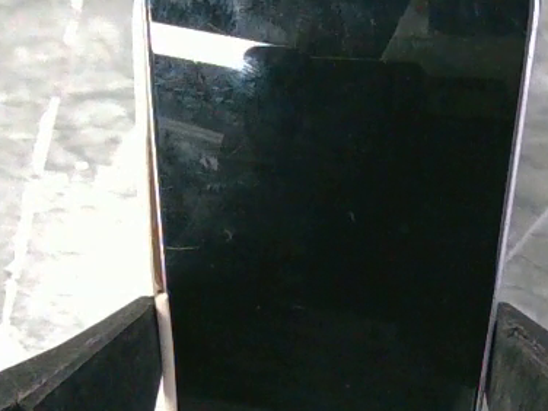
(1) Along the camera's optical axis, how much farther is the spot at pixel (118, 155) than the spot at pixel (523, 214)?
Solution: 3.6 cm
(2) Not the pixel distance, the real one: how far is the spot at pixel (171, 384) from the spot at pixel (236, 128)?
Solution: 5.9 cm
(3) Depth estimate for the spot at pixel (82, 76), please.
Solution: 20.2 cm
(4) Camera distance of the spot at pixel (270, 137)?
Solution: 12.2 cm
